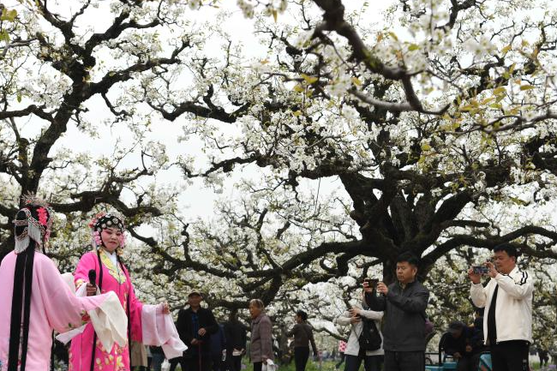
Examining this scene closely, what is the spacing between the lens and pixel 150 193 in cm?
1414

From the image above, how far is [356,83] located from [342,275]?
11.8 meters

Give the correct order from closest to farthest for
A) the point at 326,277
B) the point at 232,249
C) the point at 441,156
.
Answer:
the point at 441,156, the point at 326,277, the point at 232,249

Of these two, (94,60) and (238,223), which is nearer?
(94,60)

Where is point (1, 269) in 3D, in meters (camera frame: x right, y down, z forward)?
(-1.91, 0.58, 5.34)

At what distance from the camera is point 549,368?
34.0 meters

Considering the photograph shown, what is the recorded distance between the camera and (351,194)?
569 inches

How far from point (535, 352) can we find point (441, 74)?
126 ft

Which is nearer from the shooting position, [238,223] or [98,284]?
[98,284]

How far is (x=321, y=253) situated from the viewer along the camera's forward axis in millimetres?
14640

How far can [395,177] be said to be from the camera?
42.5ft

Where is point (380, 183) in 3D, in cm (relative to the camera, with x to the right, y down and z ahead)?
(183, -3, 1376)

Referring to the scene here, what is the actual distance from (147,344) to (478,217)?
1249 centimetres

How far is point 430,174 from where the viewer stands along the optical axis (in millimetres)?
11985

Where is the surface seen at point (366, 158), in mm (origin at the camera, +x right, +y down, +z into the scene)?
(1529, -477, 13421)

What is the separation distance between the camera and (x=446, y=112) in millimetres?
5541

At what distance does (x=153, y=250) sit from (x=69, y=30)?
14.8 ft

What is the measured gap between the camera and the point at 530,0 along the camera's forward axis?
551 inches

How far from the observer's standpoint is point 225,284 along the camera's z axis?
22109 mm

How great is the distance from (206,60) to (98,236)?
25.5 ft

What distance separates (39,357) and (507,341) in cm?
420

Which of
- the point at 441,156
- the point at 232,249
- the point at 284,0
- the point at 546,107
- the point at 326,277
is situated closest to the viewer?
the point at 284,0

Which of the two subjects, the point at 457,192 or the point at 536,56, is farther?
the point at 457,192
